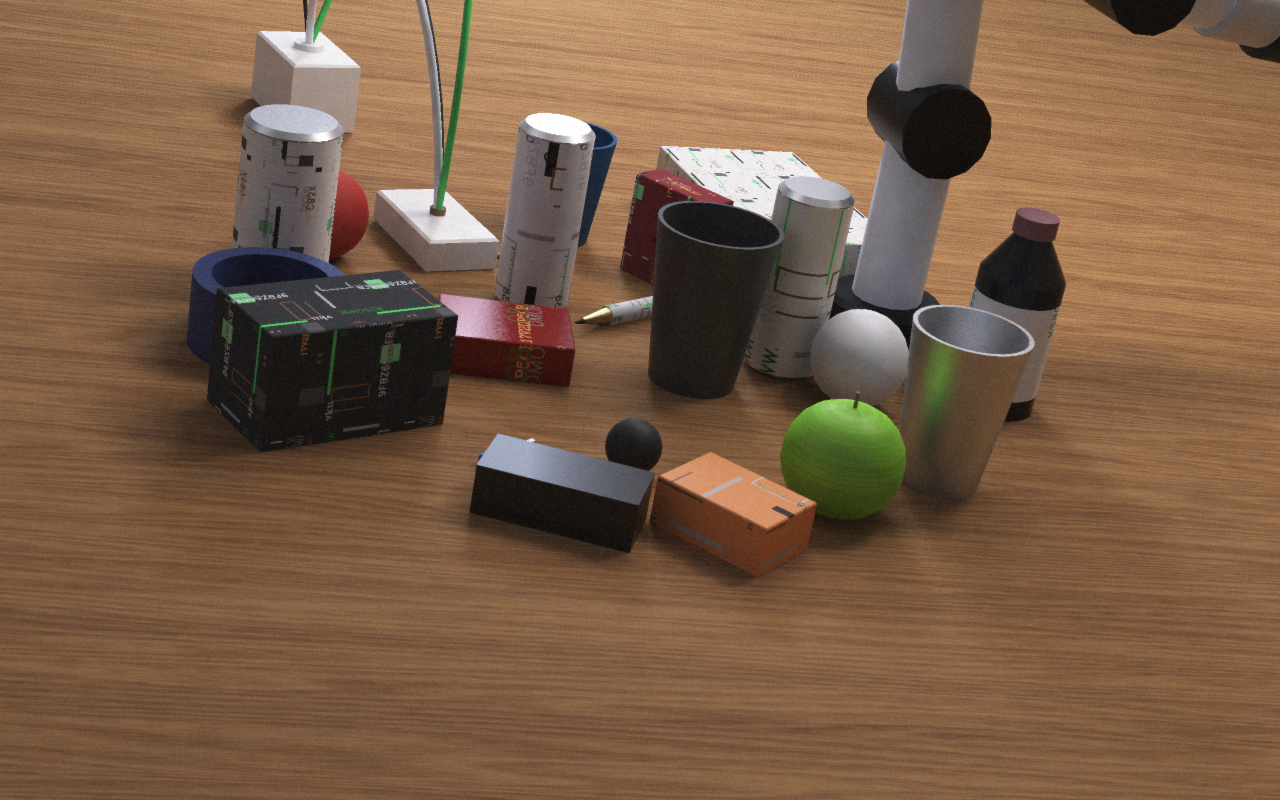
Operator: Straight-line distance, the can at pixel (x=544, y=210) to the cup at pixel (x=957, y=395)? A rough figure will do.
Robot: 0.3 m
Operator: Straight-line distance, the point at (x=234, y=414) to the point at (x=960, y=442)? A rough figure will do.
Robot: 0.4 m
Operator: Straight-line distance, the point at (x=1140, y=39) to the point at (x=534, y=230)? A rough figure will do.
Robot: 1.4 m
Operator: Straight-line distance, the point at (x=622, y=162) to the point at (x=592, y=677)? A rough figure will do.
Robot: 0.8 m
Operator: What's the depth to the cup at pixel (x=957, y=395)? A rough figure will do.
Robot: 1.3 m
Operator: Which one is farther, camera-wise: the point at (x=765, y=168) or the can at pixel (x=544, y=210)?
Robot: the point at (x=765, y=168)
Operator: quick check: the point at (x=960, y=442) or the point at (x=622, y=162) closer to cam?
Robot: the point at (x=960, y=442)
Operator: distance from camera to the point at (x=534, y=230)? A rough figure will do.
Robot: 1.5 m
